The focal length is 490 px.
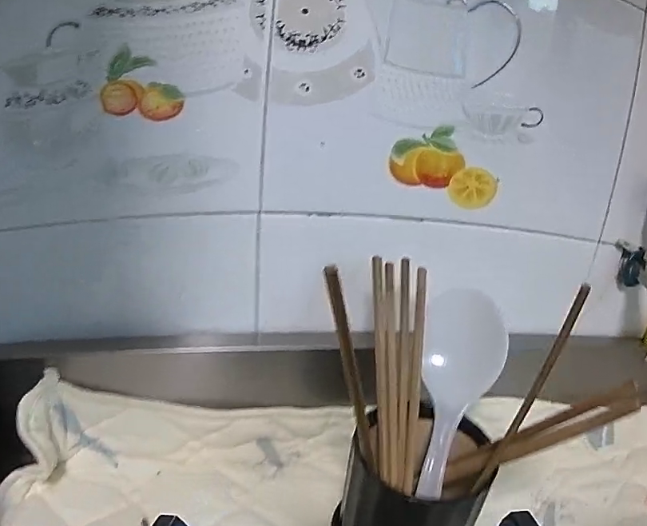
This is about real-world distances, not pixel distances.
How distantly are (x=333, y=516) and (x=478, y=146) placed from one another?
1.085 feet

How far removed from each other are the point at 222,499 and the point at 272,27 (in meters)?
0.38

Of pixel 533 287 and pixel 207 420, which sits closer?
pixel 207 420

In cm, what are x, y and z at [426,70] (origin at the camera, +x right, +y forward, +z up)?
(7.9, 36.9, 15.7)

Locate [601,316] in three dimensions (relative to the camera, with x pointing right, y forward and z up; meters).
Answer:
(0.307, 0.486, -0.044)

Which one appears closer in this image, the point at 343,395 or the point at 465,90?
the point at 465,90

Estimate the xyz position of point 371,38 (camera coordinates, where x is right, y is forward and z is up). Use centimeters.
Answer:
(3.4, 35.4, 17.7)

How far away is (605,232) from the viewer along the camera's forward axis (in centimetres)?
44.7

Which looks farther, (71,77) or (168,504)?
(168,504)

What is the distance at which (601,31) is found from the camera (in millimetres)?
367

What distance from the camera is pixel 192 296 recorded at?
412 millimetres

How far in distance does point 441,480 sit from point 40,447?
1.093ft

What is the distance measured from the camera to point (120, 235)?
38.1 centimetres

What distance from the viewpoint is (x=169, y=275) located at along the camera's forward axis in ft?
1.32

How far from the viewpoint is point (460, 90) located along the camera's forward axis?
378 mm

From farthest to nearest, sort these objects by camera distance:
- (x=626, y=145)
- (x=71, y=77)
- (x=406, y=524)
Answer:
(x=626, y=145), (x=71, y=77), (x=406, y=524)

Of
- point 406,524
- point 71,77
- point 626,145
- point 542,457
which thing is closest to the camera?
point 406,524

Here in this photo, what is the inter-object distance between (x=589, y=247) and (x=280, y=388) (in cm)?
33.5

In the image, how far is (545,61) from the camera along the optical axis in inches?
14.73

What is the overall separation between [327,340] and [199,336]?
0.11 metres

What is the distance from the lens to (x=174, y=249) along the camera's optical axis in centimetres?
39.4

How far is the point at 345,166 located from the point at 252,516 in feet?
0.97

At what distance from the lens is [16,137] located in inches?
13.11
